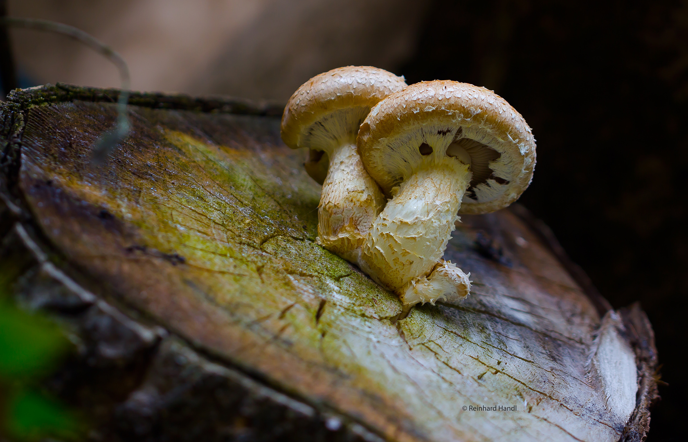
- Looking at the mushroom seen at [437, 179], how wide is it?
- About 66mm across.
- What width must the gripper clear to close on the mushroom cap seen at [453, 131]?
- Best guess: 71mm.
- How far away from the viewer does the mushroom cap seen at [453, 131] sit?
- 181mm, roughly.
